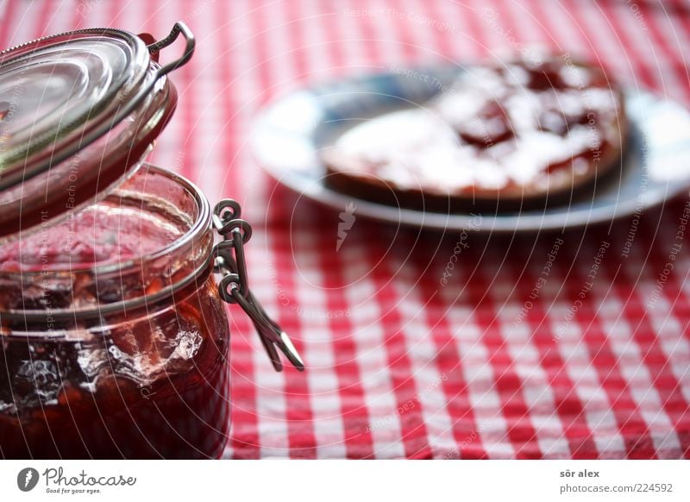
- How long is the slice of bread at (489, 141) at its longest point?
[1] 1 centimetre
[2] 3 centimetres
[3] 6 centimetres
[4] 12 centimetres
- 4
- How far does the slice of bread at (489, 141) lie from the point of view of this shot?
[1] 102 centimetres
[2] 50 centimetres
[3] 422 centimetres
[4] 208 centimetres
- 2
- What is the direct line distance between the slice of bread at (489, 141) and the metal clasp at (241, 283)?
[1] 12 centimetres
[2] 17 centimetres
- 2
